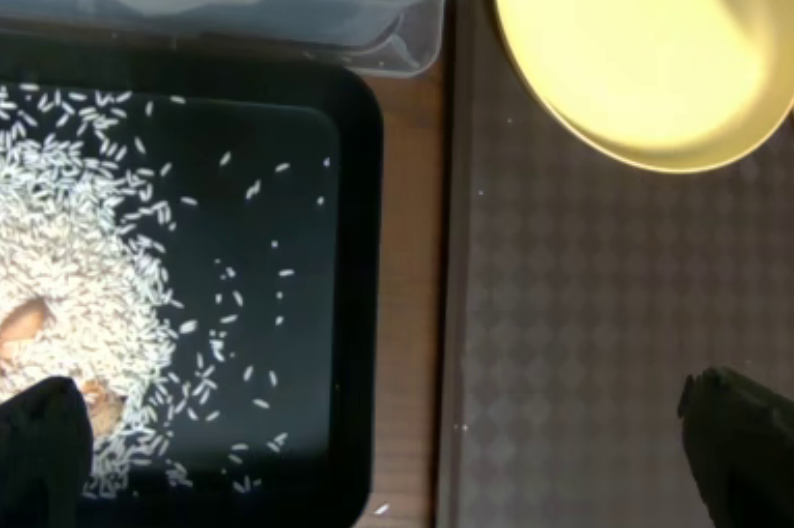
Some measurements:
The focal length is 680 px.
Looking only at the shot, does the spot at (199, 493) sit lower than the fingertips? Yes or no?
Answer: Yes.
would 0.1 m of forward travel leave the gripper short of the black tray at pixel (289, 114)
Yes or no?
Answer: Yes.
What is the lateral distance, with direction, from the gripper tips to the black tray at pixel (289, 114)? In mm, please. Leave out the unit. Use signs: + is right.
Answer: -41
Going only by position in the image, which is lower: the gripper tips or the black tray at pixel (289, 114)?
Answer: The gripper tips.
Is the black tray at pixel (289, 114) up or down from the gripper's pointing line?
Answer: down
